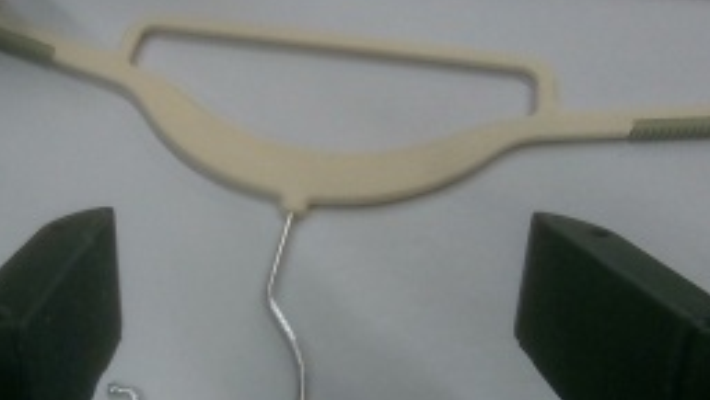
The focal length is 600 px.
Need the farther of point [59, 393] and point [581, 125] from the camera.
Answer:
point [581, 125]
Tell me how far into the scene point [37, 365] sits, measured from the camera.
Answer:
0.064 meters
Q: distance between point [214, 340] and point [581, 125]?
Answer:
0.137 meters
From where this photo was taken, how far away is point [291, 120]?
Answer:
0.205 meters
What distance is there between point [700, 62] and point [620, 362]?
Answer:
0.183 meters
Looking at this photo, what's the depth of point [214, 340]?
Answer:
0.165 meters
